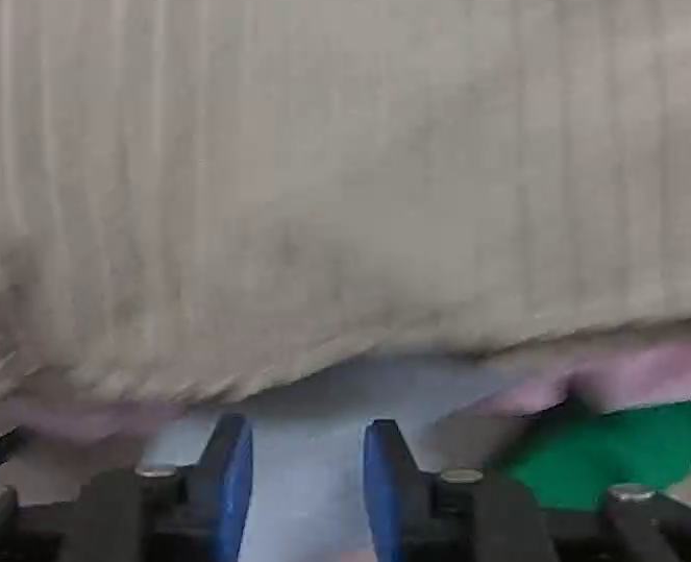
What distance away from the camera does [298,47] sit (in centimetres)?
15.4

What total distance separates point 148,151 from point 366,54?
0.050 metres

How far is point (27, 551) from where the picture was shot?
0.081m

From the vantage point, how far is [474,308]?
0.156 m

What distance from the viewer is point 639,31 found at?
14.5cm

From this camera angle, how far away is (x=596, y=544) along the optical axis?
84 mm

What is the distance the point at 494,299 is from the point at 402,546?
7.6cm

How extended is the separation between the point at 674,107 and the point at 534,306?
5.0 centimetres

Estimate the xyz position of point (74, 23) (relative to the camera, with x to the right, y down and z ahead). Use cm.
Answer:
(-5.8, -5.6, 15.5)

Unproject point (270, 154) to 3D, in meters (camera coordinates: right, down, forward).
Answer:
(-0.015, -0.025, 0.156)

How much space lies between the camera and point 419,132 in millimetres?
152

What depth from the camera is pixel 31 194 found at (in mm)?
162

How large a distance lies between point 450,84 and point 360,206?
0.099 ft

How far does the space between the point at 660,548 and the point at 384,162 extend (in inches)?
3.82

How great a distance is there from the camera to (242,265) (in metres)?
0.161

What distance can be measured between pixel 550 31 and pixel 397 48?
3.1cm

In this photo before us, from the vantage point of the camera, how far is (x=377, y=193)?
0.154m

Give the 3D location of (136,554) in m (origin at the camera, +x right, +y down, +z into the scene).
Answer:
(-0.021, 0.028, 0.075)
